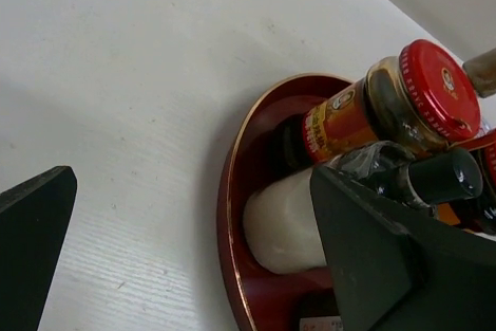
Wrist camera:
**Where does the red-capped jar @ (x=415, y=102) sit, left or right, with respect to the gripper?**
right

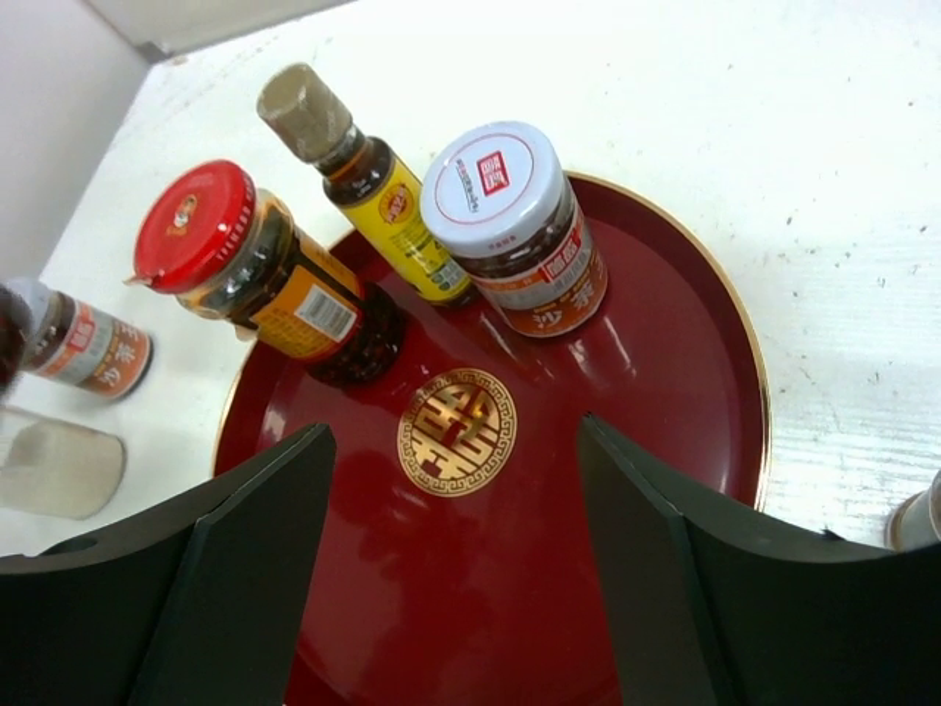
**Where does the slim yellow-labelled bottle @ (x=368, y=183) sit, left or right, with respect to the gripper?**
left

